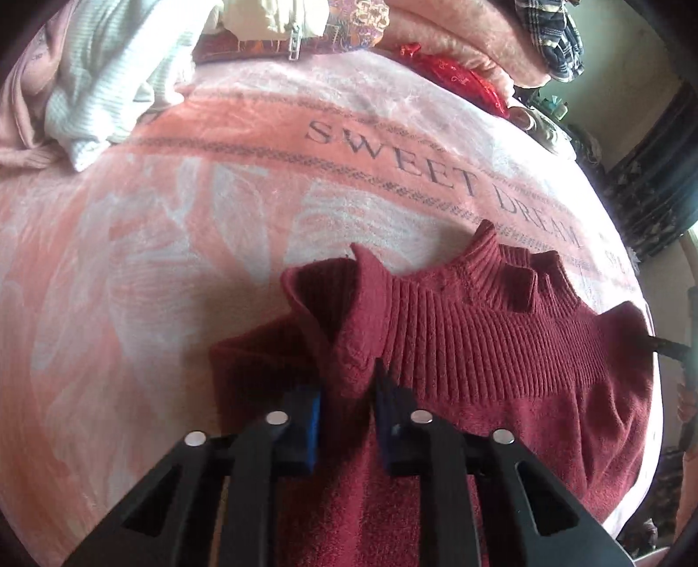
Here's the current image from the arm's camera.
Q1. distance the spot at pixel 116,252 and the maroon sweater at 480,349
A1. 25.0 cm

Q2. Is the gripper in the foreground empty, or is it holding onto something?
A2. Holding onto something

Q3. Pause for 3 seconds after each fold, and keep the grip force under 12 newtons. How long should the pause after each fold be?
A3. 3 seconds

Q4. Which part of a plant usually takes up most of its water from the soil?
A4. The roots

Q5. How far would I have to move to get from the spot at 172,244 to the spot at pixel 226,429 in a straight line?
A5. 11.7 cm

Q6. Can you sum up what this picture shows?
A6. A black gripper holds a maroon knit sweater over a pink and white bed cover printed with sweet dream lettering, with other fabrics piled at the far edge.

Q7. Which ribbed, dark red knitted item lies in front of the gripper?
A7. A sweater

